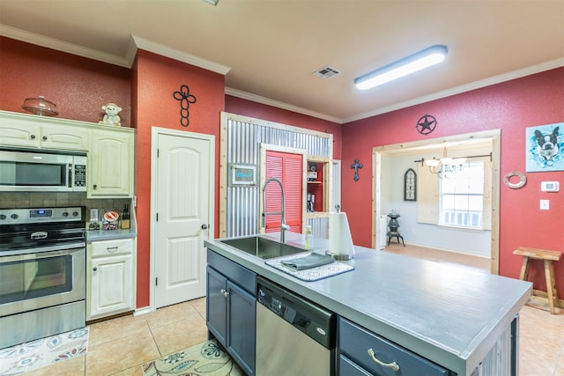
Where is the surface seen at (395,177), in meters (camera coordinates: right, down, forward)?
(3.31, -0.31, 7.30)

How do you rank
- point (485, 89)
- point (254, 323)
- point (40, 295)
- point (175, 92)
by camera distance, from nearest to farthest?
point (254, 323) → point (40, 295) → point (175, 92) → point (485, 89)

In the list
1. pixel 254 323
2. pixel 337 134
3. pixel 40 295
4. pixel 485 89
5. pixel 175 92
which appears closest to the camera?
pixel 254 323

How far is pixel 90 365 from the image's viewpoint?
1965 millimetres

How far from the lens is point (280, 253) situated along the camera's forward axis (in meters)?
2.19

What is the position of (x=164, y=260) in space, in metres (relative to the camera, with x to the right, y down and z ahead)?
(-1.39, 0.85, 2.94)

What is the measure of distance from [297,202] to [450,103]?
9.79ft

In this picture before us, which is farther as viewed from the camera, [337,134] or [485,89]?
[337,134]

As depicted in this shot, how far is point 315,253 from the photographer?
180 centimetres

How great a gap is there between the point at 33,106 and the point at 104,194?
1.04 m

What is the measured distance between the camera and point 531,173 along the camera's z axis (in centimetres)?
330

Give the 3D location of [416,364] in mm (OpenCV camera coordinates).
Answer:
(438, 578, 815)

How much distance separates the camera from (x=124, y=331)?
2453 mm

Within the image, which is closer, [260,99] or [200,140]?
[200,140]

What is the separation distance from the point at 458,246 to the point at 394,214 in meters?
1.62

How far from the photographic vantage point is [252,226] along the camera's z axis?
376 cm

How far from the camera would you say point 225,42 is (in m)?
2.80

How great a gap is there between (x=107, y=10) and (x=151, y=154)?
1.39 m

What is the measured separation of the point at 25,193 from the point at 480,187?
8.02 metres

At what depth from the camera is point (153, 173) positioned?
9.44ft

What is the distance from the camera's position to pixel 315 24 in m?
2.48

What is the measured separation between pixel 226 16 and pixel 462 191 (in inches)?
253

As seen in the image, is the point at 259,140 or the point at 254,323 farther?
the point at 259,140
